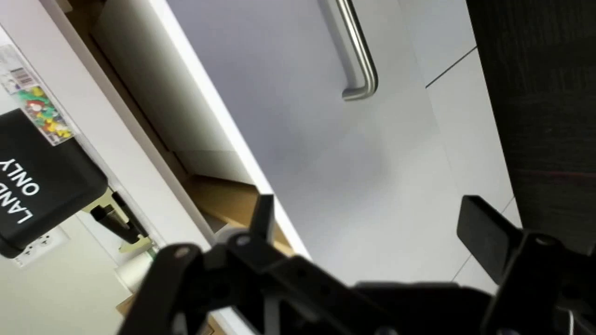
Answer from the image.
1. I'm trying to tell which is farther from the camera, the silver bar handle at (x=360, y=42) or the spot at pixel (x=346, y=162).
the spot at pixel (x=346, y=162)
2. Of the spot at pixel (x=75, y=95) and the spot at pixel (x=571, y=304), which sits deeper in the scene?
the spot at pixel (x=75, y=95)
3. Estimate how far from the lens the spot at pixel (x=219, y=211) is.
47.5 cm
